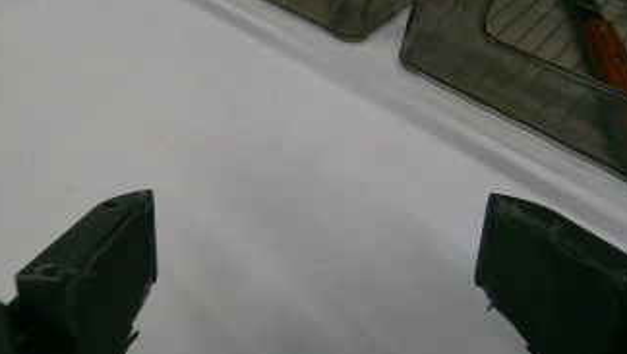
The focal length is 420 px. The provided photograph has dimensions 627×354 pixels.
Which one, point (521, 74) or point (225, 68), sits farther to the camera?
point (225, 68)

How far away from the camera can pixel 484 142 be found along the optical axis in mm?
186

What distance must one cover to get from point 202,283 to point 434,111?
0.13 m

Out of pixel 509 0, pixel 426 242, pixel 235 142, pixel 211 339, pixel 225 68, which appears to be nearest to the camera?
pixel 211 339

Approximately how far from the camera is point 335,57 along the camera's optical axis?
0.714ft

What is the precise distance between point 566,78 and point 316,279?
0.12 meters

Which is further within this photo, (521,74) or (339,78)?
(339,78)

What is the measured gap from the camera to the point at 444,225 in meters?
0.16

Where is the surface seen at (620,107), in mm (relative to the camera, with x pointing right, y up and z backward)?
(112, 25, -164)

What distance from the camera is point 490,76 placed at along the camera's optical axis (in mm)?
189

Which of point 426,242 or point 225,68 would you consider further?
point 225,68

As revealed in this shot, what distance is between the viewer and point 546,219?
84 millimetres

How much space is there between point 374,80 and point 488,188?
0.07 meters

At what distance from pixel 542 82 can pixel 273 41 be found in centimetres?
12.7

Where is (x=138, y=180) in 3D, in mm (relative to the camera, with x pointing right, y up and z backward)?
(-69, -1, -160)

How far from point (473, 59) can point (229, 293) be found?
0.14 metres

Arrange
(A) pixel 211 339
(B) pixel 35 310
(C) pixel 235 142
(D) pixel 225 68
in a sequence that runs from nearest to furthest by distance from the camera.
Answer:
(B) pixel 35 310 < (A) pixel 211 339 < (C) pixel 235 142 < (D) pixel 225 68

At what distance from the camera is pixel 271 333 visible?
127 mm

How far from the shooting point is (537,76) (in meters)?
0.18

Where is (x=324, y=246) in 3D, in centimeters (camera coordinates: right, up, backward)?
(0.3, -2.4, -14.7)

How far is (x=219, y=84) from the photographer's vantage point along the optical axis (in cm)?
19.9

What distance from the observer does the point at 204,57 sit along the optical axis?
21.2cm

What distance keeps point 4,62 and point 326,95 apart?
16.5 centimetres
